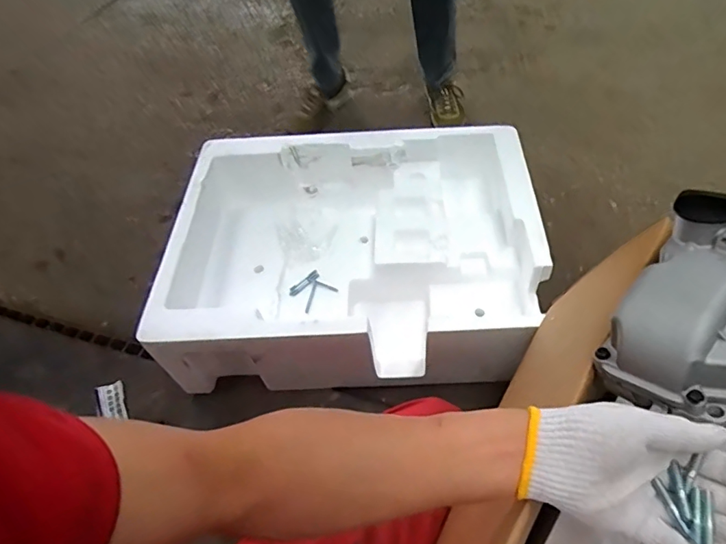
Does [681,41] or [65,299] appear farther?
[681,41]

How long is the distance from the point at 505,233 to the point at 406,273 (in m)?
0.220

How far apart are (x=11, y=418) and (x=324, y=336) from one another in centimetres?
59.1

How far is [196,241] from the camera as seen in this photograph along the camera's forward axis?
3.460 ft

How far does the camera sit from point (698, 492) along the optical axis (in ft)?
1.214

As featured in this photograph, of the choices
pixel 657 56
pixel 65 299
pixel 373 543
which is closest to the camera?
pixel 373 543

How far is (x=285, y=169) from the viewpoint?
117.9cm

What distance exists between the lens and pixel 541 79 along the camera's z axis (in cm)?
160.9

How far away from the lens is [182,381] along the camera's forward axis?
37.73 inches

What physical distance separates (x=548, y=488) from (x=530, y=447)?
3.4 cm

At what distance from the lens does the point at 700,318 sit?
395 mm

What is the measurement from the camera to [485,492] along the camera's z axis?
0.380 meters

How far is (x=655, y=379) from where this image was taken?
16.07 inches

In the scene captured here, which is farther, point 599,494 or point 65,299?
point 65,299

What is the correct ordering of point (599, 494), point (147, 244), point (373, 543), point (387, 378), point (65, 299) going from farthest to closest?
1. point (147, 244)
2. point (65, 299)
3. point (387, 378)
4. point (373, 543)
5. point (599, 494)

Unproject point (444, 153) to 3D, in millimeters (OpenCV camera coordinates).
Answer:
(191, -277, 1137)

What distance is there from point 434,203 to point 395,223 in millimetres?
99

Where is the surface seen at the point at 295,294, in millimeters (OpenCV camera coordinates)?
(-134, 46, 1020)

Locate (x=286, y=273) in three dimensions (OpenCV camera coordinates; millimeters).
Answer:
(-158, 2, 1047)

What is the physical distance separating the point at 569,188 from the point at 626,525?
1.071 meters

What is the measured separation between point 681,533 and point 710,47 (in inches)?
68.90

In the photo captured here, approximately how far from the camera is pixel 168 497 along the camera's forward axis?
0.309 meters

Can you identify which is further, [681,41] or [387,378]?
[681,41]
